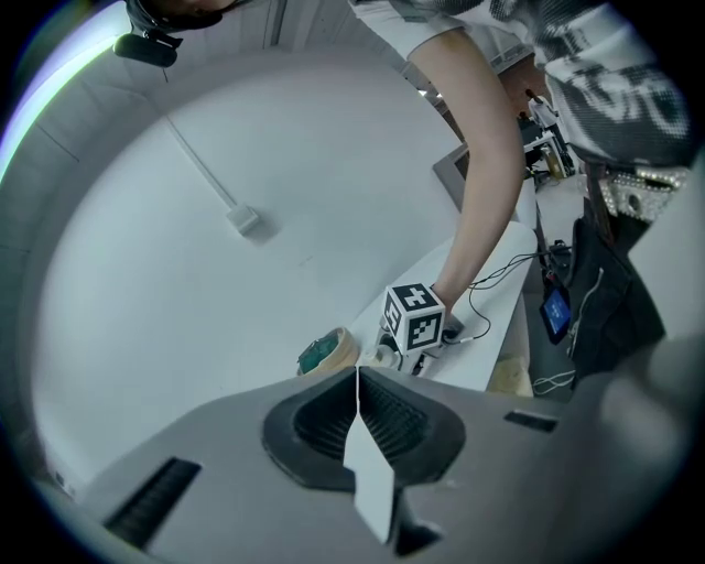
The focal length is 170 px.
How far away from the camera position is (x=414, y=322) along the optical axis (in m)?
0.20

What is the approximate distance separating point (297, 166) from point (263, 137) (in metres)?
0.23

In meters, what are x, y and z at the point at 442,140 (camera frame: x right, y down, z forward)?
(0.738, -1.187, 1.043)

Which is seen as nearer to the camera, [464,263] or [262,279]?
[464,263]

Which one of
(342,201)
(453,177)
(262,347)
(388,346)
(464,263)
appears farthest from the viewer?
(453,177)

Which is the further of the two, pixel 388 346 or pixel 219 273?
pixel 219 273

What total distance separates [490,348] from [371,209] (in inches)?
27.46

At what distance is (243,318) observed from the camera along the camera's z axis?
1.729 ft

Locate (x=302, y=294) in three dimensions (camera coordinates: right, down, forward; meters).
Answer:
(-0.195, 0.049, 0.611)

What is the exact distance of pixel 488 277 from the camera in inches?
14.27

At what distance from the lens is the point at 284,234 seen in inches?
23.07

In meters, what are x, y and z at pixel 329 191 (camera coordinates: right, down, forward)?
(-0.104, -0.391, 0.658)

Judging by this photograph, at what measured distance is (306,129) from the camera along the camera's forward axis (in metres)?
0.61

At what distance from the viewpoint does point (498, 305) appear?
0.948 feet

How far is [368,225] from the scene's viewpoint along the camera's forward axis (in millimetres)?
729

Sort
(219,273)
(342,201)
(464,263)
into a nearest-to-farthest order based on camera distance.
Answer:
(464,263), (219,273), (342,201)

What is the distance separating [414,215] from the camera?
84.9cm

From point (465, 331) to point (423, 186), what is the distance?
3.022 ft

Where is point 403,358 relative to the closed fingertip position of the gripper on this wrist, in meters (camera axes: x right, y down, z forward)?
(0.075, 0.076, 0.149)

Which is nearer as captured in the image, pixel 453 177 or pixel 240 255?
pixel 240 255

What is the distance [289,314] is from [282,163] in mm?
619

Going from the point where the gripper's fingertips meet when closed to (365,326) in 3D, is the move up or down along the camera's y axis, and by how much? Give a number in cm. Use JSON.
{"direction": "down", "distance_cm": 11.2}

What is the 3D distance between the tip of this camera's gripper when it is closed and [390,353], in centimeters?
19.7

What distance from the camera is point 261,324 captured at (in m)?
0.55

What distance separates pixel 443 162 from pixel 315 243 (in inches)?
38.66

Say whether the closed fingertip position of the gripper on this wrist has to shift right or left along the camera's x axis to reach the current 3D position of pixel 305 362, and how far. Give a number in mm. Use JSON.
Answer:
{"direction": "left", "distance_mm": 157}

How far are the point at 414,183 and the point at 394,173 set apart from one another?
146 millimetres
